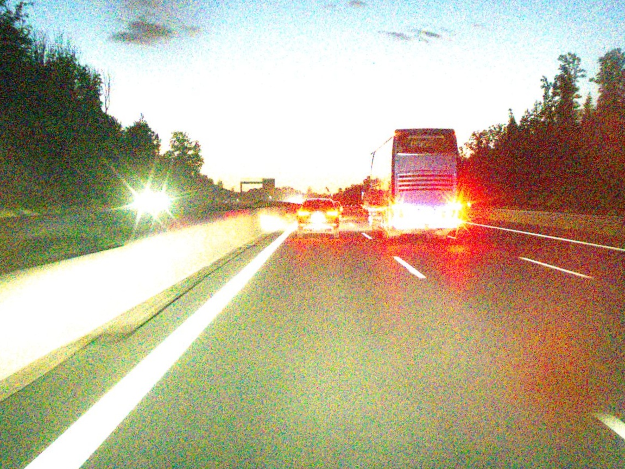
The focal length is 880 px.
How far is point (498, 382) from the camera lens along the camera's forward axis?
7.56 metres

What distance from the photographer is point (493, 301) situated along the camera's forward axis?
13.6m

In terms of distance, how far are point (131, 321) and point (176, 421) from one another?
5.49 m

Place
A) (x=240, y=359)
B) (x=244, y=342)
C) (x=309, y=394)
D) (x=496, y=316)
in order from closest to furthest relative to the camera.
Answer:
1. (x=309, y=394)
2. (x=240, y=359)
3. (x=244, y=342)
4. (x=496, y=316)

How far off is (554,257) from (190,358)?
55.8 ft

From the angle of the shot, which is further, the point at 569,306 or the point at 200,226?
the point at 200,226

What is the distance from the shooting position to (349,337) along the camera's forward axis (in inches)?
391

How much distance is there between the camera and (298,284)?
53.5ft

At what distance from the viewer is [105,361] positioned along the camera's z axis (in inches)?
333

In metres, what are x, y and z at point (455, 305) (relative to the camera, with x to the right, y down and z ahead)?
(2.13, 1.00, 13.05)

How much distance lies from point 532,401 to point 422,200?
79.8 feet

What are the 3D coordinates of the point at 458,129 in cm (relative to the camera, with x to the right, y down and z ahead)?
(517, -355, 3096)

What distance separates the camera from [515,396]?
6.97 m

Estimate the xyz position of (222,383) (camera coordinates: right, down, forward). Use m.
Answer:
(-0.76, 1.19, 7.45)

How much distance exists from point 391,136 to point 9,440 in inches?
1116

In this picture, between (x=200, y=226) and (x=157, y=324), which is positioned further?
(x=200, y=226)

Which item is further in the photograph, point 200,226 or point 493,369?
point 200,226

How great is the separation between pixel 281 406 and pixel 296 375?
3.94 feet

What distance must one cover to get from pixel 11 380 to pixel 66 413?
5.02 feet

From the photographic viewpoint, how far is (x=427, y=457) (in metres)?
5.42

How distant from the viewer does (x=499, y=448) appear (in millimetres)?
5554

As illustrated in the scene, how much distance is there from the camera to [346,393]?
7129 mm

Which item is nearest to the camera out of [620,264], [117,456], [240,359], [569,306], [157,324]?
[117,456]
